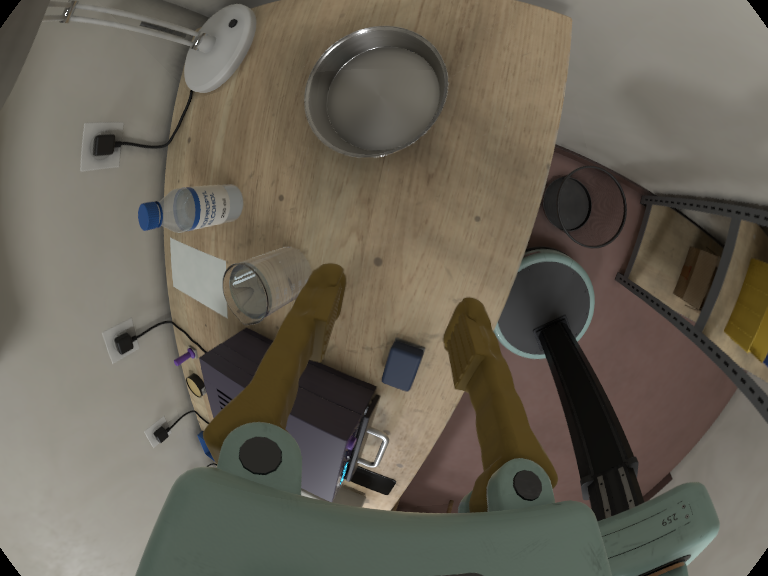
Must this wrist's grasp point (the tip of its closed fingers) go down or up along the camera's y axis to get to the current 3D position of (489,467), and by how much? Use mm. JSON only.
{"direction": "down", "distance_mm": 42}

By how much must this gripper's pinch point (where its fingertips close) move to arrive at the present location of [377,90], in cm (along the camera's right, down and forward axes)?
(-1.4, -22.0, 11.0)

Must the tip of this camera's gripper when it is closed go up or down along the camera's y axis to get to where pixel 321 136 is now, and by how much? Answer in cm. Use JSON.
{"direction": "up", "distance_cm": 16.6}

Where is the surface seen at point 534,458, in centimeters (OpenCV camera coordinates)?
(4.3, 4.9, 6.2)

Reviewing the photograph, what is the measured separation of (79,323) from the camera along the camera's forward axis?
0.291 metres

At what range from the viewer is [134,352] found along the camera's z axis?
437 mm

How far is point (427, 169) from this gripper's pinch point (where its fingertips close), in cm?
19.5

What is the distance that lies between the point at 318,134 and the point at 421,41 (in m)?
0.143

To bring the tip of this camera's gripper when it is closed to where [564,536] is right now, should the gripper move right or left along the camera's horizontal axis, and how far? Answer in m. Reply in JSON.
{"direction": "right", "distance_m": 0.028}

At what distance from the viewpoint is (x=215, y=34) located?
0.254 m

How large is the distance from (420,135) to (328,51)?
0.478ft

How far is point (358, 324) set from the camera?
357 mm

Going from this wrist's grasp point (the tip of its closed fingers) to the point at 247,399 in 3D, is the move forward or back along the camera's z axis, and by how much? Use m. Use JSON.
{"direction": "back", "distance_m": 0.075}

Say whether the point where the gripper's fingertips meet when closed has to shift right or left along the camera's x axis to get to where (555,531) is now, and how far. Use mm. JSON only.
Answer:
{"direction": "right", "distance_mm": 26}

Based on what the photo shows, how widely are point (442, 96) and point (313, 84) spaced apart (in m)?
0.139

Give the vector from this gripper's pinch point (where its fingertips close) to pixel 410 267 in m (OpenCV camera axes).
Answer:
(0.023, -0.033, 0.176)

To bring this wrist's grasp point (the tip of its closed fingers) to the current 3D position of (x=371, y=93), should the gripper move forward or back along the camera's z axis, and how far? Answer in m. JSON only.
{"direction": "forward", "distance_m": 0.113}

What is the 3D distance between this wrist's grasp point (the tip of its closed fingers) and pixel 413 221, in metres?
0.180

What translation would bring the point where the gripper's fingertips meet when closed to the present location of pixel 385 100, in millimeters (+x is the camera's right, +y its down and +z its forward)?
(-5, -207, 112)

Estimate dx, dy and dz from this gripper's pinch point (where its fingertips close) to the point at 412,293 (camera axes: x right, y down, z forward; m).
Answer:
(0.026, -0.004, 0.186)
